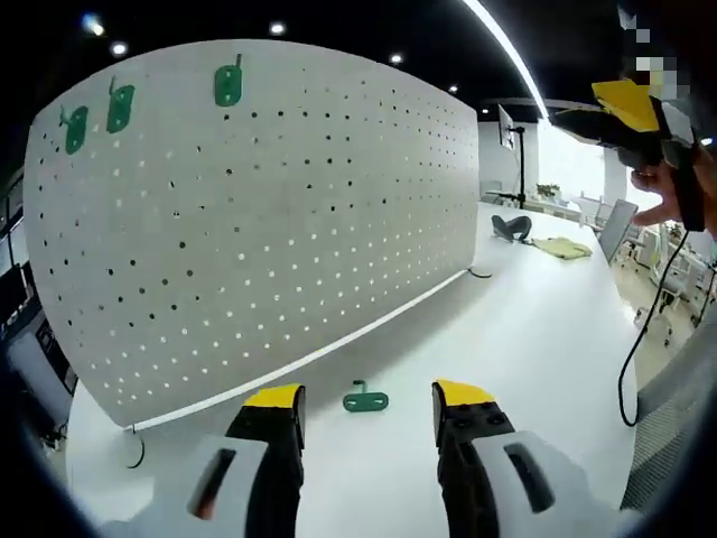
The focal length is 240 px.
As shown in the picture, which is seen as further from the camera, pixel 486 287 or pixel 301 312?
pixel 486 287

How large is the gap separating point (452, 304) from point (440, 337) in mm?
97

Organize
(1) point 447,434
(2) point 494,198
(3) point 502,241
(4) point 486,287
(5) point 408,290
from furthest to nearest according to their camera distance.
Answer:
(2) point 494,198 → (3) point 502,241 → (4) point 486,287 → (5) point 408,290 → (1) point 447,434

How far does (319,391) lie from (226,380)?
0.106m

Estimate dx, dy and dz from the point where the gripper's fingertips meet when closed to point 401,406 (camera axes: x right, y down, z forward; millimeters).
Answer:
(40, 83, 88)

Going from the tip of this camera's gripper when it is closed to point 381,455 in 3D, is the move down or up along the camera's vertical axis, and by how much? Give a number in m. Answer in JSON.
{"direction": "down", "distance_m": 0.107}

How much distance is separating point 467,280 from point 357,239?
30.2 cm

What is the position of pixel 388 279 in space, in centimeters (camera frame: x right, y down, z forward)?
(3.3, 0.7, 33.6)

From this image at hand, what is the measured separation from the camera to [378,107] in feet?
0.773

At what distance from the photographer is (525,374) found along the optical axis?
0.726 feet

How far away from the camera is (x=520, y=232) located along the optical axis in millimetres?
761

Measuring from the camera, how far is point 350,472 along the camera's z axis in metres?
0.146

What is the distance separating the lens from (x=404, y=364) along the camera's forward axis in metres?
0.269

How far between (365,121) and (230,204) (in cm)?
17.5

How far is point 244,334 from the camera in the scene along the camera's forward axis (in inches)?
8.46

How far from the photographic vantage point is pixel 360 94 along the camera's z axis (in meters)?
0.215

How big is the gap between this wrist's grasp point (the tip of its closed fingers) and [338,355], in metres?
0.176

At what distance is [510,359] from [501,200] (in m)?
2.065

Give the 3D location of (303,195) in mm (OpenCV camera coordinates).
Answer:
(-60, -77, 217)

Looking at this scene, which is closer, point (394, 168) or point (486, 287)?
point (394, 168)

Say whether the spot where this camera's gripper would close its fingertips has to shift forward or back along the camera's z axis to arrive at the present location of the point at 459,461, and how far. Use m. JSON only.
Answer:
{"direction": "back", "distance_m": 0.075}

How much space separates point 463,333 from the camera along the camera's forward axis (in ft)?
1.031

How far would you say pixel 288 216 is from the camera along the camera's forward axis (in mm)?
214

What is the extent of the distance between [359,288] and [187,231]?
0.211 metres

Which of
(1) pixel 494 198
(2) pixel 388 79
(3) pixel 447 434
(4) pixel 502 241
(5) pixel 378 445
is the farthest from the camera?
(1) pixel 494 198

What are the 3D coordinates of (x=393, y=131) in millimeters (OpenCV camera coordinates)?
(37, -183, 264)
